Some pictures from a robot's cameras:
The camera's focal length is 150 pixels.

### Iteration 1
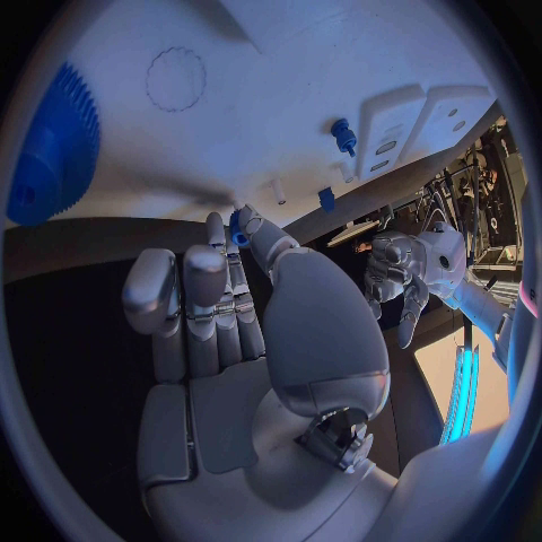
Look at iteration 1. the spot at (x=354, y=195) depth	246mm
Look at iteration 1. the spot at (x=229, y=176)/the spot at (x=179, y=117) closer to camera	the spot at (x=179, y=117)

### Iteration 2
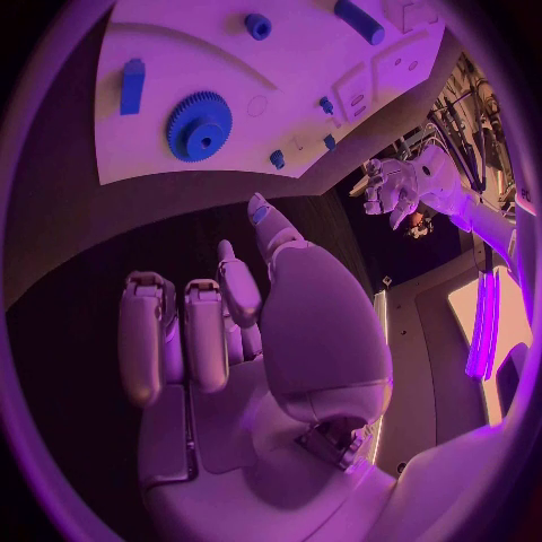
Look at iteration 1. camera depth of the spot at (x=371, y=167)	136mm

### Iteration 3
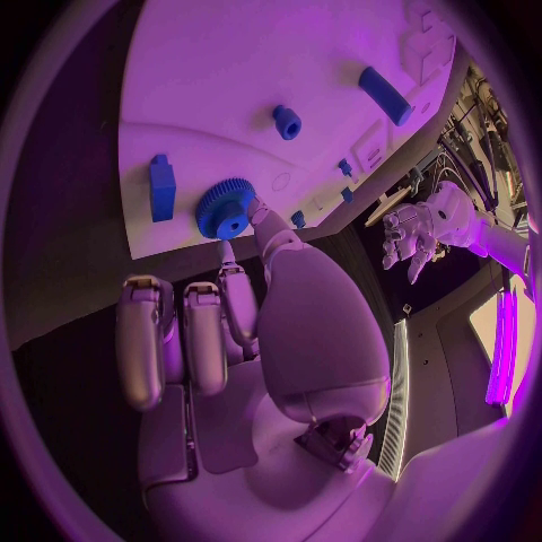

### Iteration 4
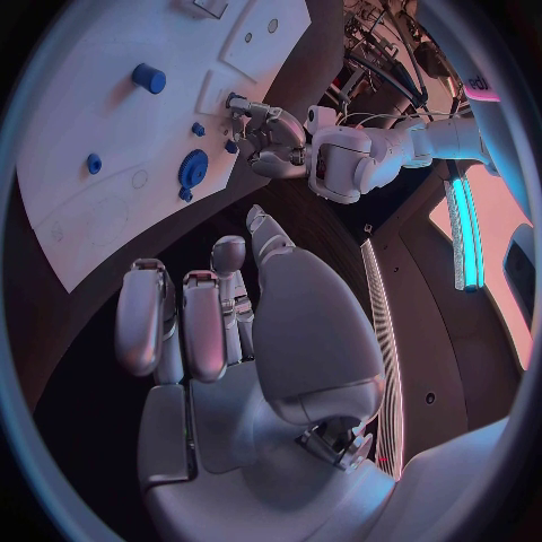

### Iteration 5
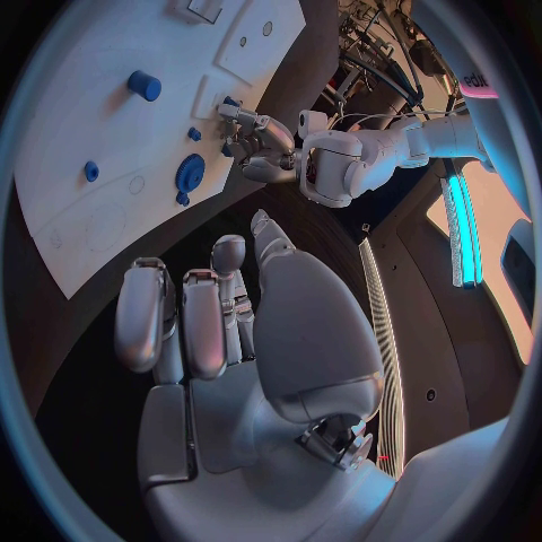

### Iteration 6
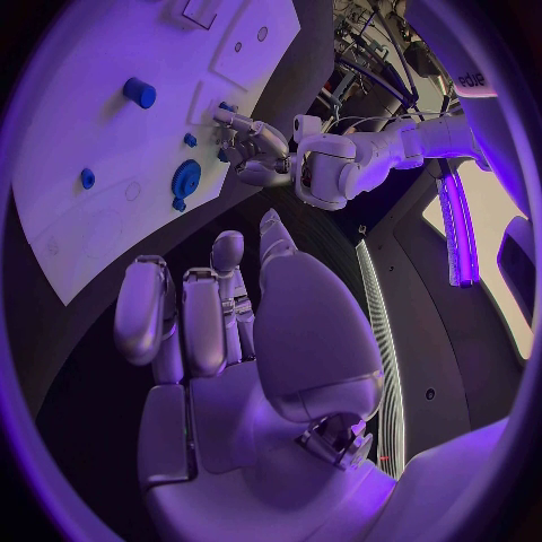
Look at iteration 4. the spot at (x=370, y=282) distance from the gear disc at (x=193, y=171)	2446mm
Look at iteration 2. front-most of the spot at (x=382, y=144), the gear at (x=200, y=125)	the gear at (x=200, y=125)
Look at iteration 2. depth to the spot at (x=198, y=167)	158mm
